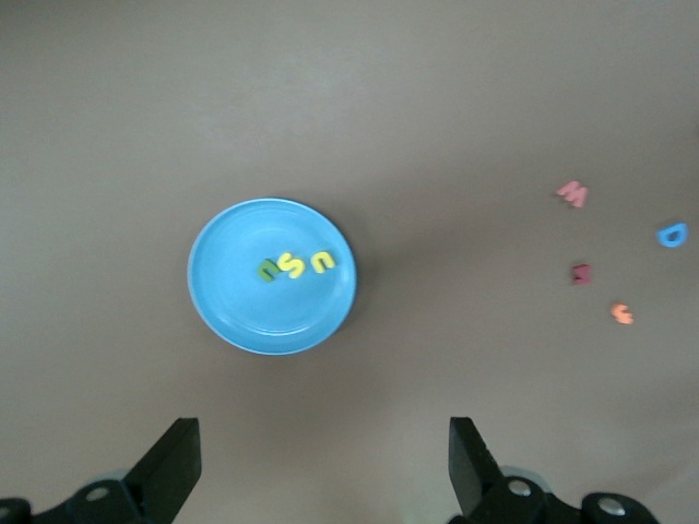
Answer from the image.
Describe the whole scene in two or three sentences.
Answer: A round blue plate sits on a plain greyish surface with one green and two yellow letter shapes on it. Off to the right, pink, blue, dark red and orange pieces are scattered on the surface. Two black gripper fingers reach in from the bottom corners.
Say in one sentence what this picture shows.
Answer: A gripper is above a plain grey surface with a blue plate holding three small letters, and four more colourful letters lie off to the right.
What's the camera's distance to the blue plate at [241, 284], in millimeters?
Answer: 522
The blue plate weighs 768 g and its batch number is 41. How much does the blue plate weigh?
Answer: The blue plate weighs 768 g.
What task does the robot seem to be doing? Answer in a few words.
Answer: Sorting letters onto a plate
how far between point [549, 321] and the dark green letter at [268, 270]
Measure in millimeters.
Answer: 382
